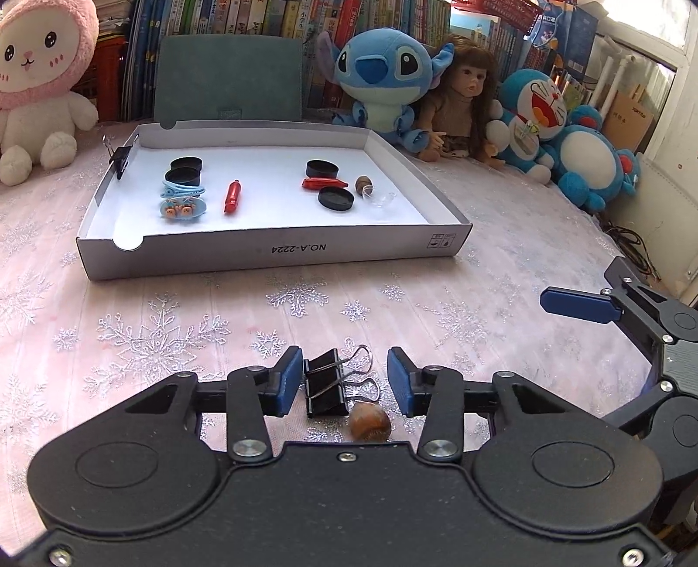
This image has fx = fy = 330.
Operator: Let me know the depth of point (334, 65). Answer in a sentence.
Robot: In this image, the depth of point (334, 65) is roughly 17.6 inches.
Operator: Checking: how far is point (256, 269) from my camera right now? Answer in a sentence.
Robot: Looking through the camera, point (256, 269) is about 8.5 inches away.
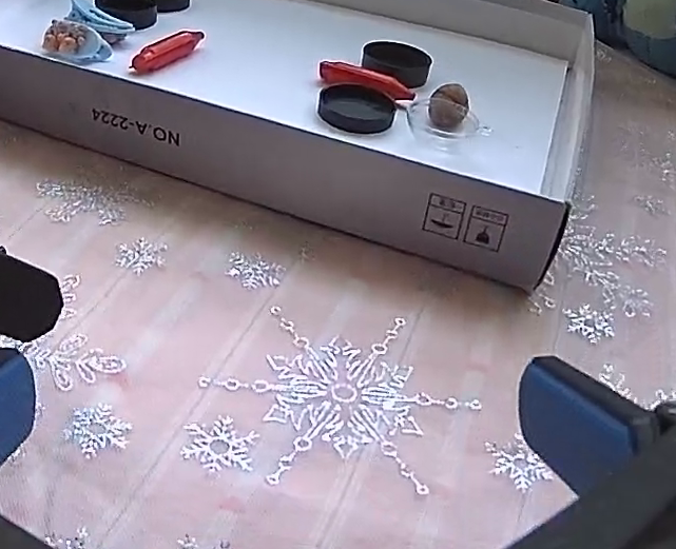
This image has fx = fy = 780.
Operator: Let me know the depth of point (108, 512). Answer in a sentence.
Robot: In this image, the depth of point (108, 512) is roughly 6.8 inches.
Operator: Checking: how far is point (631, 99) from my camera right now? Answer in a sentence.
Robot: Looking through the camera, point (631, 99) is about 16.4 inches away.
